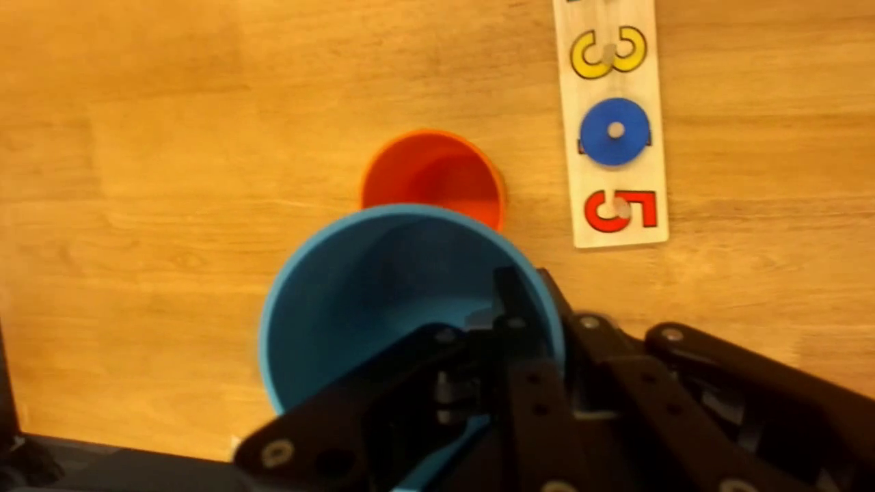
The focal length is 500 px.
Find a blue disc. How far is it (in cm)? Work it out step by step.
Location: (612, 151)
Edges: (589, 110), (640, 152)
Apparent size = √((640 − 589)² + (152 − 110)²) = 66 px
True size ≈ 3.8 cm
Distance = focal length × true size / apparent size = 500 × 3.8 / 66 = 28.8 cm
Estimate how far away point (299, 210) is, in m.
0.373
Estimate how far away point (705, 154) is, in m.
0.296
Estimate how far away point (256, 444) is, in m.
0.085
